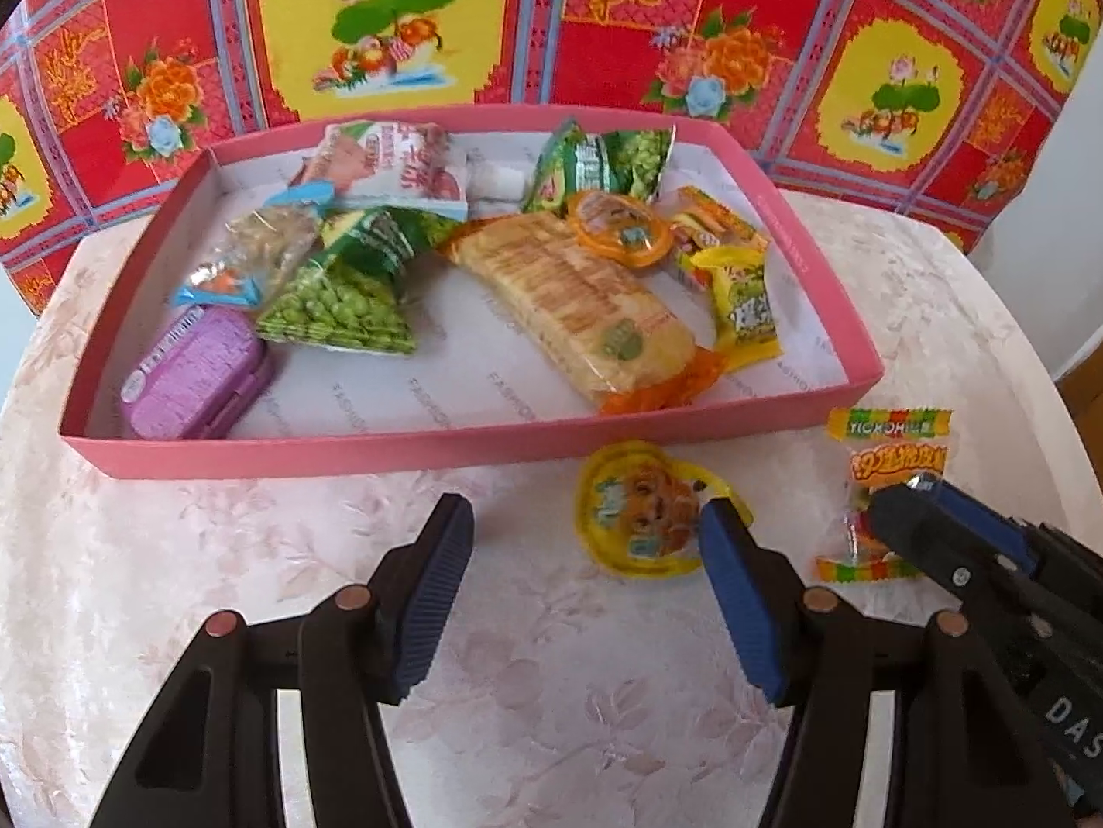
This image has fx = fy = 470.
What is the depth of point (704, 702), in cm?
10.7
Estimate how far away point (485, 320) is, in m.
0.167
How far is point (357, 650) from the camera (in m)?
0.062
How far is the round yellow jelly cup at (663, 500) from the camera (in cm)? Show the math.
Real span ≈ 3.6 cm
Edges: (629, 577), (682, 459)
Span in pixels = √((682 − 629)² + (577 − 459)²) = 129 px
Depth = focal length × real span ÷ span in pixels = 470 × 3.6 ÷ 129 = 13.1 cm
